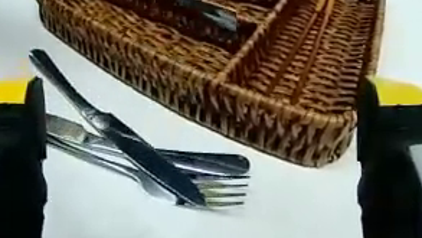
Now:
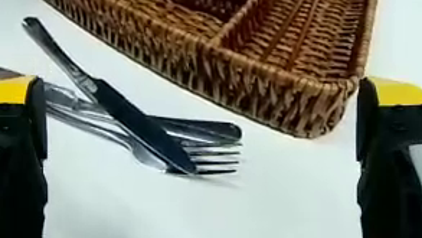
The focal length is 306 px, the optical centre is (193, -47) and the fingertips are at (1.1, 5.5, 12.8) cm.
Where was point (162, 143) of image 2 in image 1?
[171, 175]
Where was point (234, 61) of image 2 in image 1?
[240, 96]
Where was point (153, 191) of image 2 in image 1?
[162, 221]
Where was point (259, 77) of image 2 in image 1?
[266, 111]
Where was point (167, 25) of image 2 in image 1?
[174, 59]
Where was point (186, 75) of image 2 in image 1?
[193, 108]
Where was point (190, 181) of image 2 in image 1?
[199, 212]
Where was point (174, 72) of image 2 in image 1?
[182, 105]
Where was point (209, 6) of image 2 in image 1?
[215, 37]
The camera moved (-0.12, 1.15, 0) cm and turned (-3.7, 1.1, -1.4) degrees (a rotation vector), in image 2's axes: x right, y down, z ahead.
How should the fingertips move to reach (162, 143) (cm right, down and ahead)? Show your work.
Match in image 1: (171, 175)
Lens distortion: too large to triangulate
Depth by eye ≈ 16.2 cm
Right of the camera ≈ -1.9 cm
Down from the camera ≈ 11.8 cm
From the fingertips = (right, down, depth) - fingertips = (-1.9, 11.8, 16.2) - (1.1, 5.5, 12.8) = (-3.0, 6.3, 3.4) cm
If I closed now, would that point be between the fingertips? no
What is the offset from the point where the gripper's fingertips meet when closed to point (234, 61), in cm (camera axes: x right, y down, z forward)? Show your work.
Match in image 1: (240, 96)
Lens distortion: too large to triangulate
Depth by eye ≈ 17.7 cm
Right of the camera ≈ 2.5 cm
Down from the camera ≈ 6.6 cm
From the fingertips = (right, down, depth) - fingertips = (2.5, 6.6, 17.7) - (1.1, 5.5, 12.8) = (1.4, 1.1, 4.9) cm
If I closed now, would that point be between the fingertips? no
